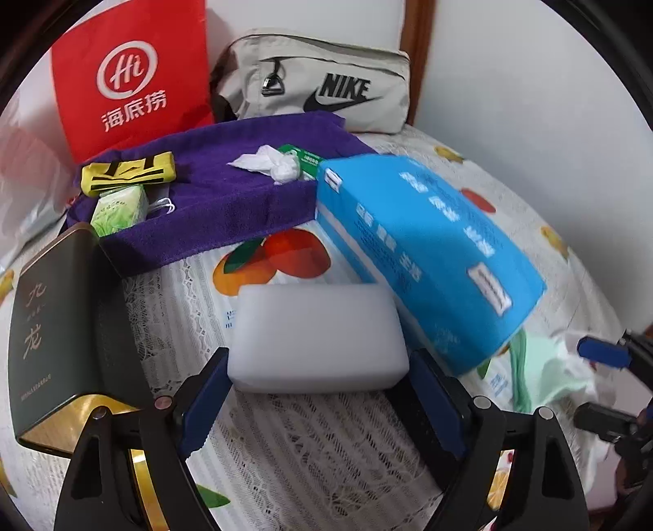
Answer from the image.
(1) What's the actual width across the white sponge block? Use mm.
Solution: 52 mm
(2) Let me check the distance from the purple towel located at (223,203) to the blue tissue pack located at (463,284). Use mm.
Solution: 153 mm
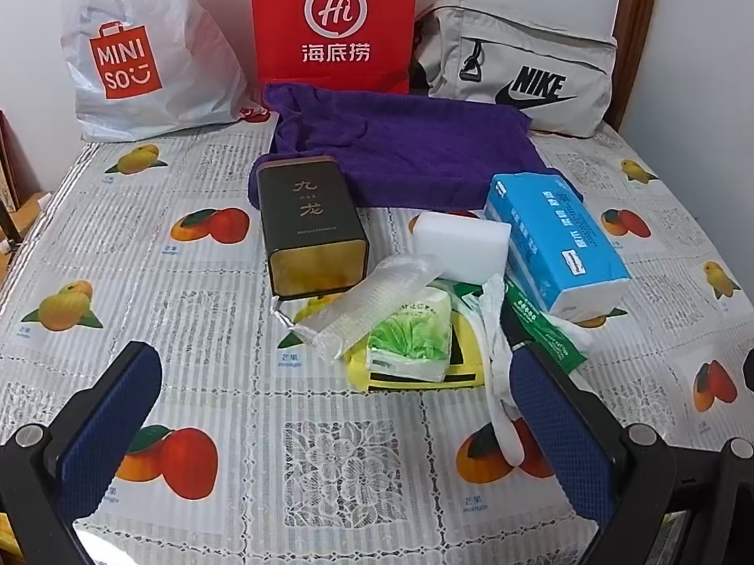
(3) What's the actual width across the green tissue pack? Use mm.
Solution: 50 mm
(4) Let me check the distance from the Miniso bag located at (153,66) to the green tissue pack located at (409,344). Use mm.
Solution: 431 mm
